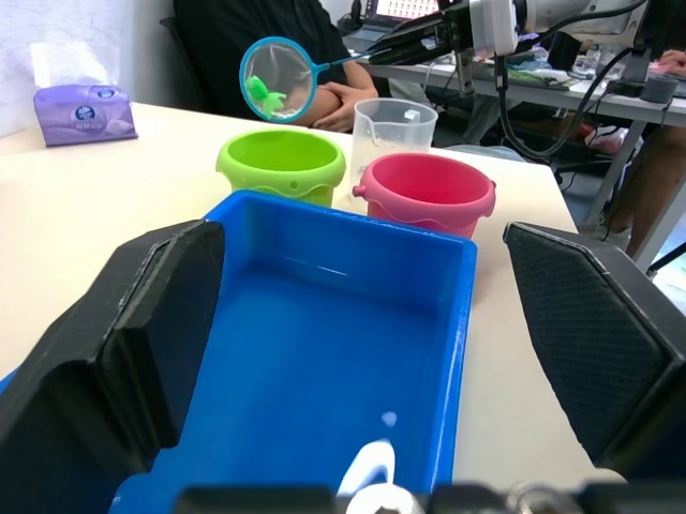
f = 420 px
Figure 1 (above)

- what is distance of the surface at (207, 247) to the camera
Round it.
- Roughly 8 cm from the viewpoint.
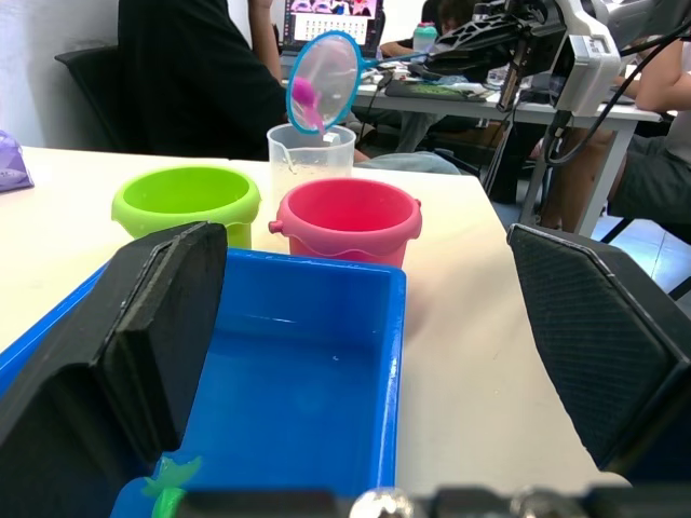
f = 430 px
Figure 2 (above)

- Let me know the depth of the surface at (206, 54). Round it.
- About 80 cm.
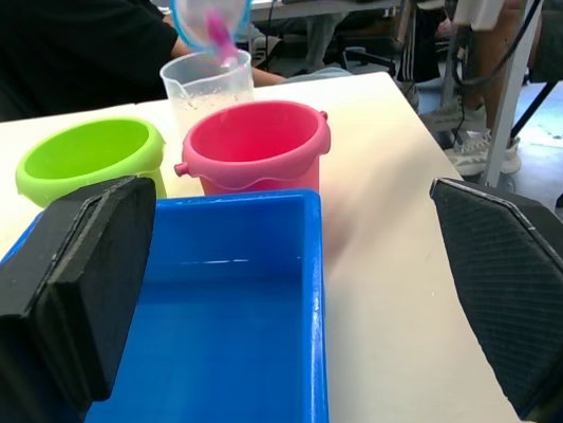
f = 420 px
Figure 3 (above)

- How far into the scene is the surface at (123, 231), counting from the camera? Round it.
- Roughly 7 cm.
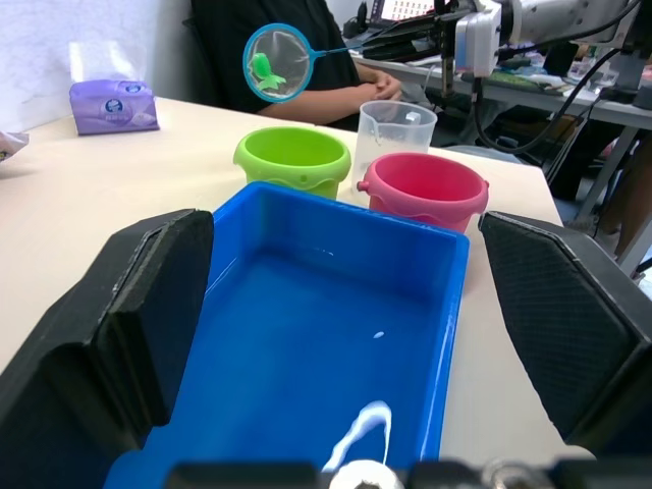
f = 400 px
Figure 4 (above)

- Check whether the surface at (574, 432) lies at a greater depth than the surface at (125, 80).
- nope
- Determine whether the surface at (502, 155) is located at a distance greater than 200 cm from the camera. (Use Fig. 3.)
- nope
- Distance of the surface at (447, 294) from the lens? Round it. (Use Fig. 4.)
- It's roughly 24 cm from the lens.
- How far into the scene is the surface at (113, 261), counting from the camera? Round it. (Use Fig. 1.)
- Maybe 7 cm.
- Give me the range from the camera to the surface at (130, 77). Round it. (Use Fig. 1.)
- It's roughly 78 cm from the lens.
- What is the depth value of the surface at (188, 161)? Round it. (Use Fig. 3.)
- The depth is 29 cm.
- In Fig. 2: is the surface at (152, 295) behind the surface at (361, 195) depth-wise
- nope
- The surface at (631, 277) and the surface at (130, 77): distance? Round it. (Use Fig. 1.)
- My estimate is 91 cm.
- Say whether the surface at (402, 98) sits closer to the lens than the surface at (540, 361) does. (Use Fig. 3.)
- nope
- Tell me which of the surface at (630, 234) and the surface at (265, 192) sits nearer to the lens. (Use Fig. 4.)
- The surface at (265, 192) is in front.
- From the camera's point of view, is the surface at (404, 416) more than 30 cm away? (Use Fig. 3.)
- nope
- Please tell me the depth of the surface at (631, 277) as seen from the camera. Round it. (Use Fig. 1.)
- I'd estimate 6 cm.
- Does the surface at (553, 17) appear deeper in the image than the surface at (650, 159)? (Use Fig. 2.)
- nope
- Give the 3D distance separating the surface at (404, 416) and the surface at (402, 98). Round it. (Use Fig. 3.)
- Best guess: 39 cm.
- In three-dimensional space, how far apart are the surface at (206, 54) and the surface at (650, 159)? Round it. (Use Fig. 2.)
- The distance is about 126 cm.
